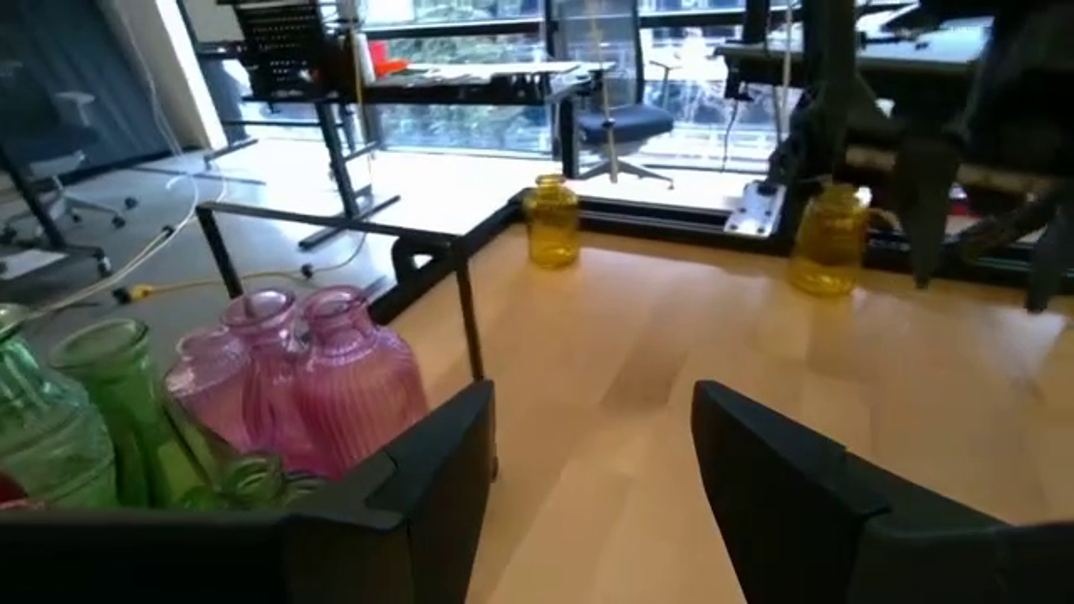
> If I put my fingers on the right side of the yellow vase at 549,202, from the camera's view, are they between the yellow vase at 549,202 and the green vase at 103,354?
no
> With x set to the green vase at 103,354's center column, would img[:, :x] contain the yellow vase at 549,202's center?
no
> If the green vase at 103,354 were picked up and set down right beside the yellow vase at 549,202, would it have moved mostly away from the camera or toward the camera?
away from the camera
> Suppose you skip the red vase at 363,403 except when it is nearer the camera than the yellow vase at 549,202. Do you skip the red vase at 363,403?
no
